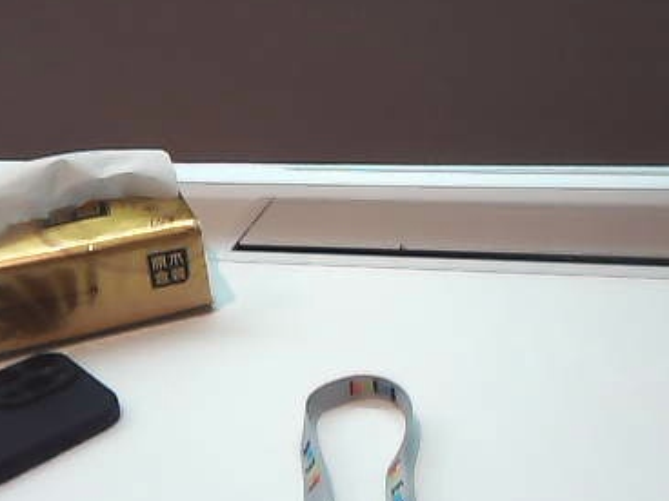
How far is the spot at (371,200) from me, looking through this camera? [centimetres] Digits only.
65.9
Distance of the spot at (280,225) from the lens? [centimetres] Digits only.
62.5
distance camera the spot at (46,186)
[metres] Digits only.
0.485
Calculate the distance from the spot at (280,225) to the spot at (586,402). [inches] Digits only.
11.6
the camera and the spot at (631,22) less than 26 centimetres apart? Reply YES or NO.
NO
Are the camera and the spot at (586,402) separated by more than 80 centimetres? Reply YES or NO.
NO
